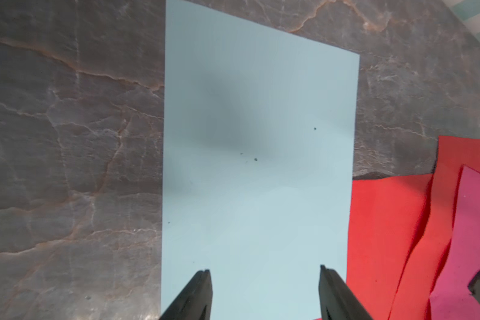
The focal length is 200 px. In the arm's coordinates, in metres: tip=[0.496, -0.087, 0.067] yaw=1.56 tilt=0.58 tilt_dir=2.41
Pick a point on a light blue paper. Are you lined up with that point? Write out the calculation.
Light blue paper: at (260, 91)
Going straight down, the gripper lands at: (233, 243)
Error right in the picture ≈ 0.020 m
Error up in the picture ≈ 0.098 m
Picture right, in the arm's axes = (cos(yaw), sin(yaw)) = (cos(1.56), sin(1.56)) = (0.011, 1.000)
Picture up, in the arm's axes = (-sin(yaw), cos(yaw)) = (-1.000, 0.011)
Move = error right × picture right + error up × picture up = 0.020 × (0.011, 1.000) + 0.098 × (-1.000, 0.011) = (-0.098, 0.021) m
Target = tip + move = (0.496, -0.087) + (-0.098, 0.021) = (0.398, -0.066) m
Distance to move = √((-0.098)² + 0.021²) = 0.100 m
Lined up (within 0.02 m)? 0.100 ≥ 0.02, so no
